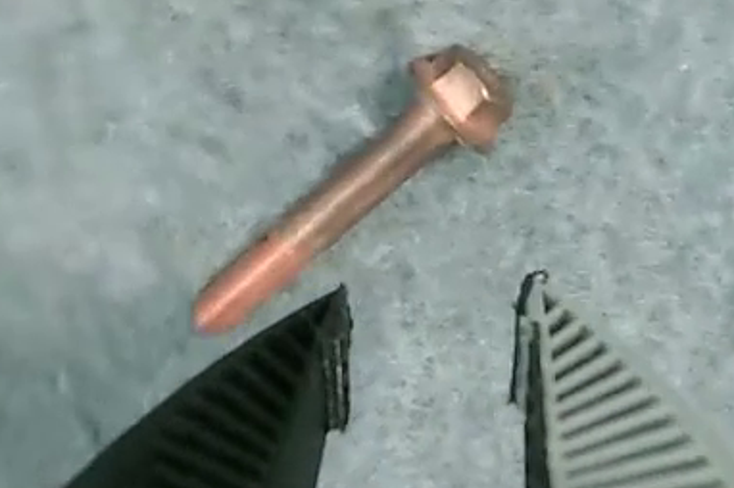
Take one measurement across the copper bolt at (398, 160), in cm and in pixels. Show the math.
True span ≈ 6.5 cm
Edge pixels: (268, 299), (489, 63)
Span in the image = √((489 − 268)² + (299 − 63)²) = 323 px
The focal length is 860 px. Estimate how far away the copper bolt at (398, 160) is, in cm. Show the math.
Depth = focal length × true span ÷ span in the image = 860 × 6.5 ÷ 323 = 17.3 cm
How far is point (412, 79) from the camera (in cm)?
15.7
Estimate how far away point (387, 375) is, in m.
0.185
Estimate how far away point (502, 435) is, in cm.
19.1
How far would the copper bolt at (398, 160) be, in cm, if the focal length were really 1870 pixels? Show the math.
Depth = focal length × true span ÷ span in the image = 1870 × 6.5 ÷ 323 = 37.6 cm
